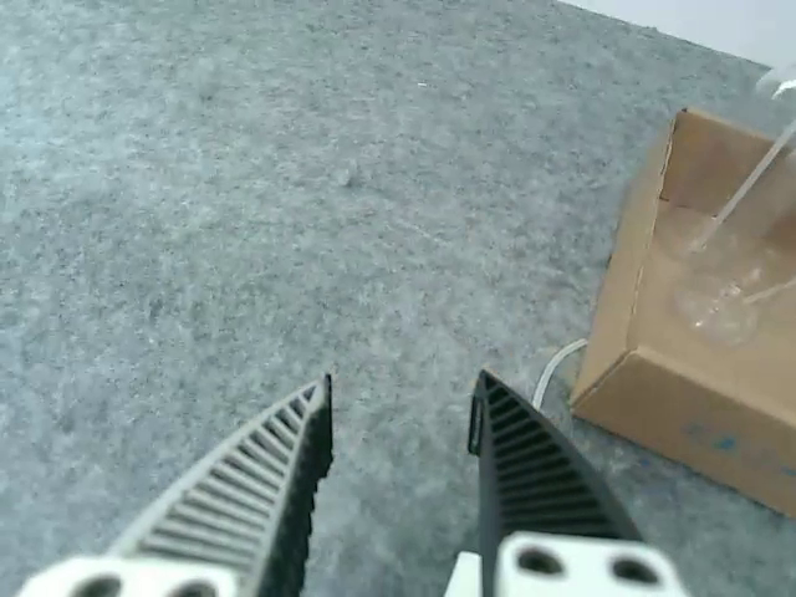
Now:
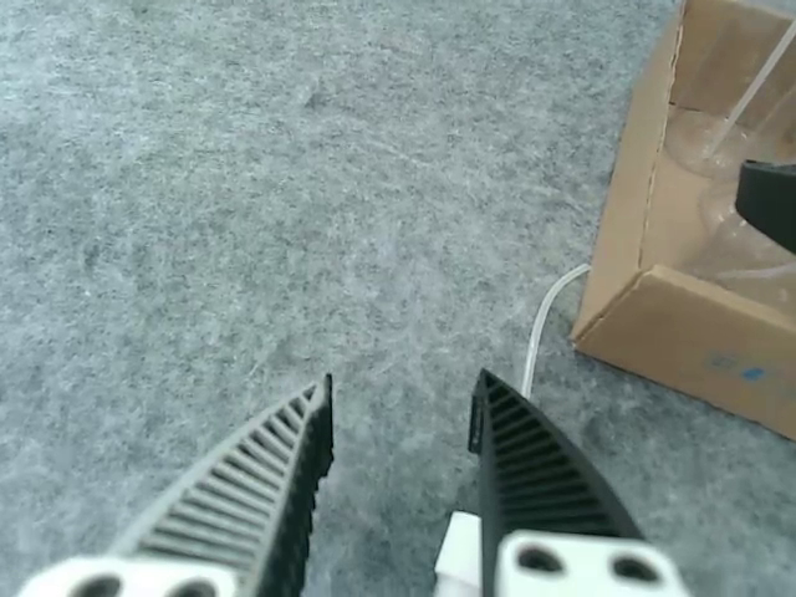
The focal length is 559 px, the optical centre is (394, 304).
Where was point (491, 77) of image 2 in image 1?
[506, 169]
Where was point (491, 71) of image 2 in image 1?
[507, 164]
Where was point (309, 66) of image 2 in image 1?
[348, 152]
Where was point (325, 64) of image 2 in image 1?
[362, 150]
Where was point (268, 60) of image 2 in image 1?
[313, 145]
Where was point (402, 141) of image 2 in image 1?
[426, 221]
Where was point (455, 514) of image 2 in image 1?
[461, 554]
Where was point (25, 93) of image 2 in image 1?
[107, 165]
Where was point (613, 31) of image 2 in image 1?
[615, 133]
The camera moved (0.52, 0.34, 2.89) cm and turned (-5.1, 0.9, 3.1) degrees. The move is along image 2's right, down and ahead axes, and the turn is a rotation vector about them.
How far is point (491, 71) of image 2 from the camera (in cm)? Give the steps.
Match in image 1: (507, 164)
Lens distortion: small
Without the rotation = (507, 164) rotated by (5.1, -0.9, -3.1) degrees = (492, 104)
Parallax in y = 104 - 71 = 33 px
Pixels from centre = 104 - 304 = -200 px
Depth = (focal length × move down - pixels from centre × move ahead) / parallax = (559 × 0.34 - (-200) × 2.89) / 33 = (190.06 - (-578)) / 33 = 768.06 / 33 = 23.3 cm
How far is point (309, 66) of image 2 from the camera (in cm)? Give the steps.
Match in image 1: (348, 152)
Lens distortion: small
Without the rotation = (348, 152) rotated by (5.1, -0.9, -3.1) degrees = (328, 100)
Parallax in y = 100 - 66 = 34 px
Pixels from centre = 100 - 304 = -204 px
Depth = (focal length × move down - pixels from centre × move ahead) / parallax = (559 × 0.34 - (-204) × 2.89) / 34 = (190.06 - (-589.56)) / 34 = 779.62 / 34 = 22.9 cm
